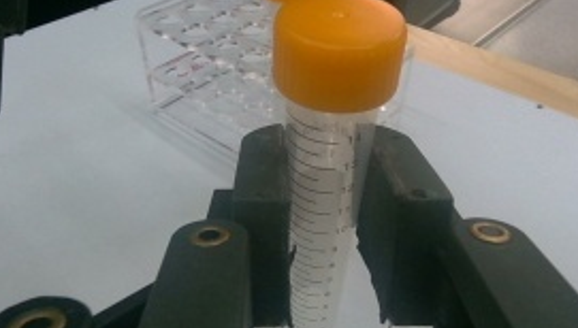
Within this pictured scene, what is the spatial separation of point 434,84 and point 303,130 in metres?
0.328

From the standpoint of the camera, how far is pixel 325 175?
0.076m

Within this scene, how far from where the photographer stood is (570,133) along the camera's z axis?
326 millimetres

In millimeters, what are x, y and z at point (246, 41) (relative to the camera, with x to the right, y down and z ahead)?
(-24, -70, 268)

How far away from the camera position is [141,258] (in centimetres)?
24.0

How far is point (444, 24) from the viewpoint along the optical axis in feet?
6.568

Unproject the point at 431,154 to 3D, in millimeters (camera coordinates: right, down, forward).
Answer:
(94, -6, 306)

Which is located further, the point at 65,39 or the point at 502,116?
the point at 65,39

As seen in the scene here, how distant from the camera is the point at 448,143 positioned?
316 mm

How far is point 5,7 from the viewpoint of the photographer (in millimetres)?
168

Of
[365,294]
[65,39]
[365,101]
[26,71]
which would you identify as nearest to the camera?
[365,101]

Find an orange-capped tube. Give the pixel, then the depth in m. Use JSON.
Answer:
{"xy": [327, 179], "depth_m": 0.077}

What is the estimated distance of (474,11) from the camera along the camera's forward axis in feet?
6.951

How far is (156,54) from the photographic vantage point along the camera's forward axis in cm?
35.4

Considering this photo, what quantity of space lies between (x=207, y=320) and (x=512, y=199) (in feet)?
0.881

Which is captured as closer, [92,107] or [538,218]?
[538,218]

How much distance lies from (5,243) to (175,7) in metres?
0.174

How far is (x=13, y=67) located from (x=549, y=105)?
0.446 m
